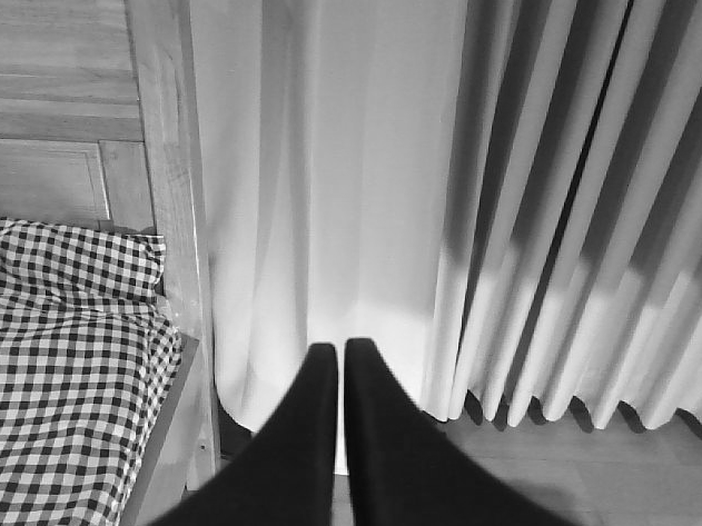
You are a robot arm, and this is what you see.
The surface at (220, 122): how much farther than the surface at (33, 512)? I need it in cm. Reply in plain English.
How much farther the surface at (220, 122) is than the surface at (33, 512) from the camera: 34.8 cm.

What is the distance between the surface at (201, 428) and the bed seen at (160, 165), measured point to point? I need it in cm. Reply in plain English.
Straight-line distance, the surface at (201, 428) to the bed seen at (160, 165): 51.8 cm.

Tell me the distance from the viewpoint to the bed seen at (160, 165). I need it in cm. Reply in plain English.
The distance between the lens and the bed seen at (160, 165) is 77.6 cm.

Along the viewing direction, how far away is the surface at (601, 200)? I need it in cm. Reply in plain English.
The camera is separated from the surface at (601, 200) by 110.5 cm.

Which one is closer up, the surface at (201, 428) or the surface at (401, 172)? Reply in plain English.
Depth-wise, of the surface at (201, 428) and the surface at (401, 172), the nearer is the surface at (401, 172).

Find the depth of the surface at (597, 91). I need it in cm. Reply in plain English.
The depth at the surface at (597, 91) is 92.5 cm.

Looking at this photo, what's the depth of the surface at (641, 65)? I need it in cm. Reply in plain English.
In this image, the depth of the surface at (641, 65) is roughly 90.6 cm.

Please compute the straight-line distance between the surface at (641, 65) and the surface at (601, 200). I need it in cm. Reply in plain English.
A straight line from the surface at (641, 65) to the surface at (601, 200) would be 28.3 cm long.

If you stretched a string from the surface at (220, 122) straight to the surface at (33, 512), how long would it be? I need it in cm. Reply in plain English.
The distance from the surface at (220, 122) to the surface at (33, 512) is 58.6 cm.

